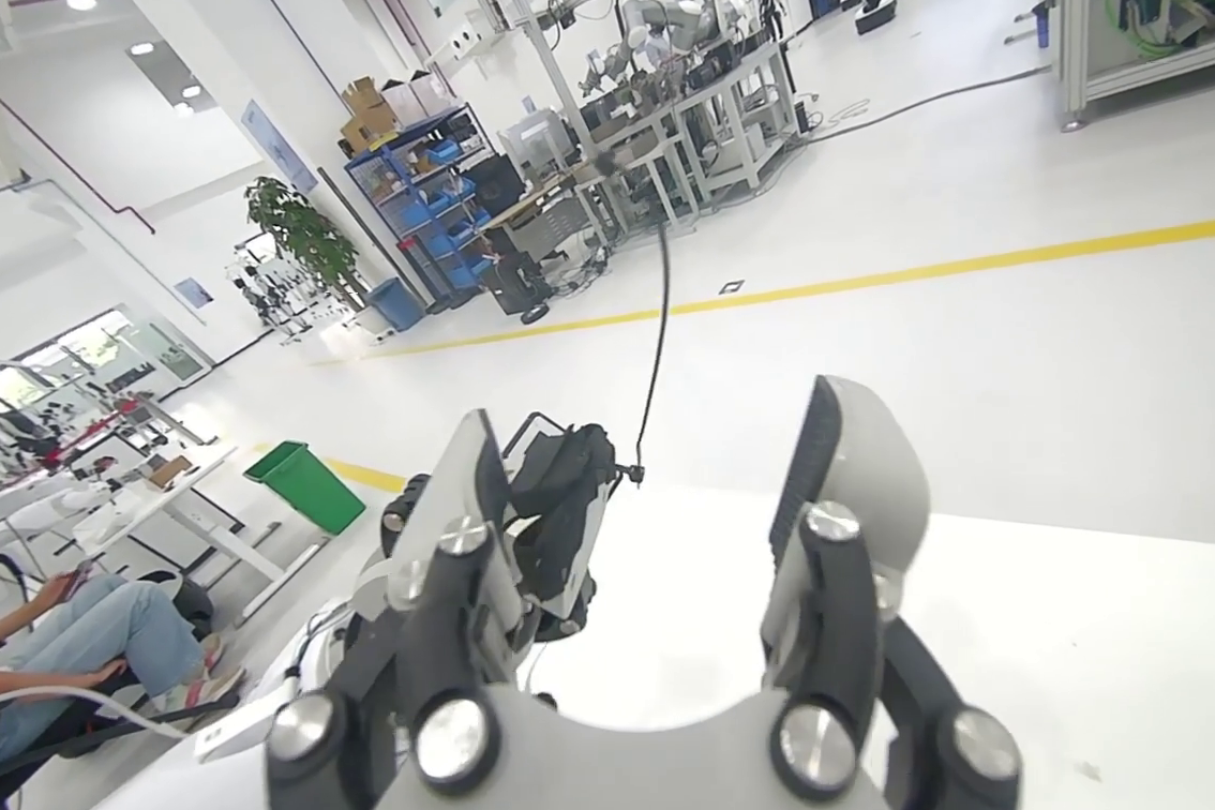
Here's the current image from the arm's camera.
Question: Can you tell how far the green bin seen at (290, 470) is from the camera? (Unit: m) Return JSON.
Answer: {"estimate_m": 2.33}

Question: length the green bin seen at (290, 470) please
(Unit: m) Return JSON.
Answer: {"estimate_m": 0.52}

